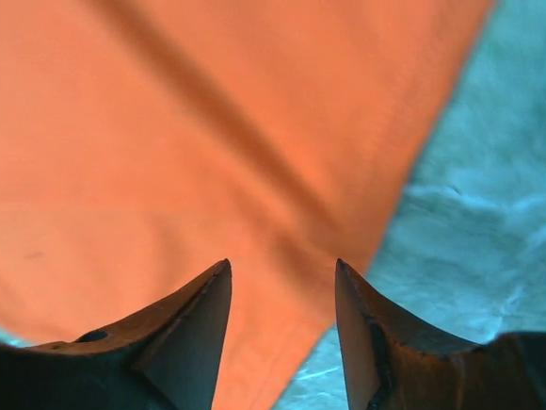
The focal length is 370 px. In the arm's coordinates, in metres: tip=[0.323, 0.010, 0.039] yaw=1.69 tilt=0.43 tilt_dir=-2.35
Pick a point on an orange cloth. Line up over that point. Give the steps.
Orange cloth: at (168, 137)
Going straight down, the gripper lands at: (301, 231)
Error right in the image ~ -0.064 m
Error up in the image ~ 0.040 m
Image right, in the arm's axes = (cos(yaw), sin(yaw)) = (cos(1.69), sin(1.69)) = (-0.119, 0.993)
Image up, in the arm's axes = (-sin(yaw), cos(yaw)) = (-0.993, -0.119)
Move = error right * image right + error up * image up = -0.064 * (-0.119, 0.993) + 0.040 * (-0.993, -0.119) = (-0.032, -0.068) m
Target = tip + move = (0.323, 0.010) + (-0.032, -0.068) = (0.291, -0.058) m
Length of the move = sqrt((-0.032)**2 + (-0.068)**2) = 0.075 m
Lined up already (within 0.02 m)? 0.075 >= 0.02, so no
